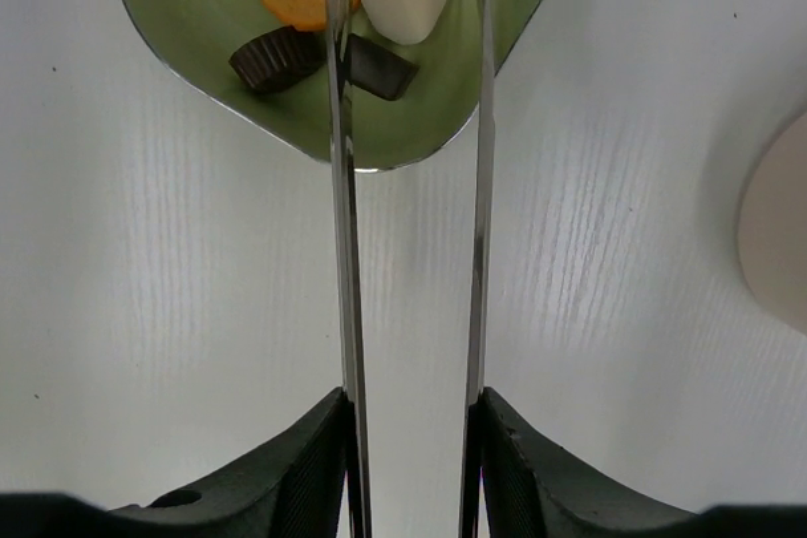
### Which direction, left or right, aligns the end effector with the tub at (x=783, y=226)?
Right.

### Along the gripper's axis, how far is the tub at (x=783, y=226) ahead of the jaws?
~3.0 in.

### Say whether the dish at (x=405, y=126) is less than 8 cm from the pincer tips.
Nope.

